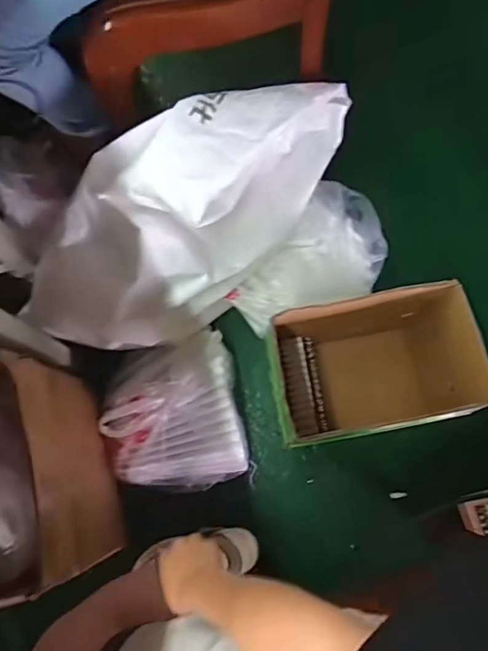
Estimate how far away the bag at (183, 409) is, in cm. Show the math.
Opposite edges: (204, 328), (204, 489)
Actual size ≈ 31.7 cm
Size in pixels = 489 − 328 = 161 px
Focal length ≈ 490 px
Depth = focal length × actual size ÷ size in pixels = 490 × 31.7 ÷ 161 = 96.5 cm
